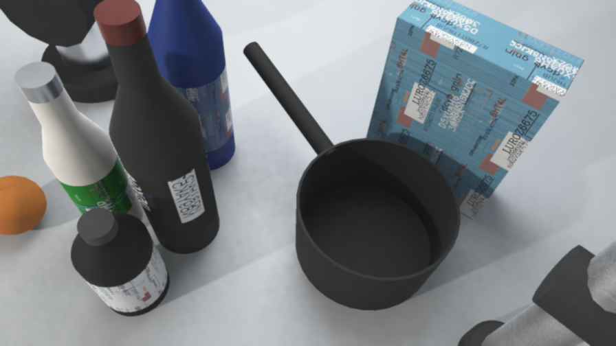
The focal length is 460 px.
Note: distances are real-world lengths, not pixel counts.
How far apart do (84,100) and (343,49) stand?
1.304 ft

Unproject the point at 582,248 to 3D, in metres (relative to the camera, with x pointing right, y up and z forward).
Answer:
(0.191, -0.053, 0.320)

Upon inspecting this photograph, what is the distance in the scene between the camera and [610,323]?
297mm

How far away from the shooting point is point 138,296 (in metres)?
0.453

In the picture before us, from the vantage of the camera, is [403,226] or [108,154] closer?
[108,154]

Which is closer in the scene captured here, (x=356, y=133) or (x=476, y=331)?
(x=476, y=331)

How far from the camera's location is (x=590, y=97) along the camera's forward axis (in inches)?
28.32

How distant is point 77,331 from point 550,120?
68.1 cm

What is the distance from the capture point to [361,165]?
55.9 centimetres

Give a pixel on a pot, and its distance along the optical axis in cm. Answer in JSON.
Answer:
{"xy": [365, 210], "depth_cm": 57.4}

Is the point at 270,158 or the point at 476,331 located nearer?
the point at 476,331

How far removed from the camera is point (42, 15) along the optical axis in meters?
0.541

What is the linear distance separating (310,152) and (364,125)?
0.307 feet

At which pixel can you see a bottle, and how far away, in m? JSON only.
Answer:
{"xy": [119, 261], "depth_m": 0.405}

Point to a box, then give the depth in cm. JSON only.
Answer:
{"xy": [467, 93], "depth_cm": 45.5}

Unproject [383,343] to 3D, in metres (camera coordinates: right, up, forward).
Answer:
(0.080, -0.181, 0.487)

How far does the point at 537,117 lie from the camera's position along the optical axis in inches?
16.74

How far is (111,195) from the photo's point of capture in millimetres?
473

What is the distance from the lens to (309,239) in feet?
1.463

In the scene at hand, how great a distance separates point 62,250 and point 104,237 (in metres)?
0.180
